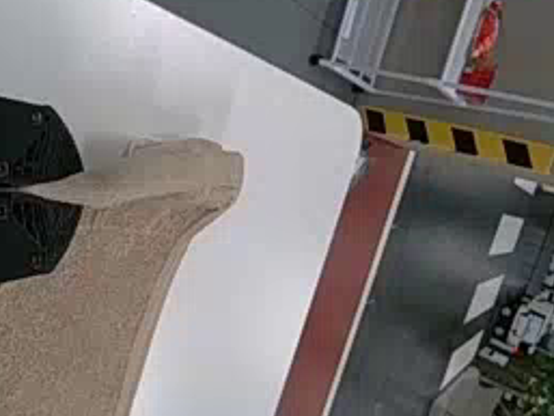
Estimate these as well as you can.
Along the depth axis, the surface at <259, 149> lies beyond the towel near <42, 333> by 10.6cm.
The distance from the camera to the surface at <91, 151> comes out to 22.2cm.
The image puts the surface at <412, 95> at a depth of 190.4cm.
Of the surface at <89, 164> and the surface at <404, 177>, the camera is closer to the surface at <89, 164>.
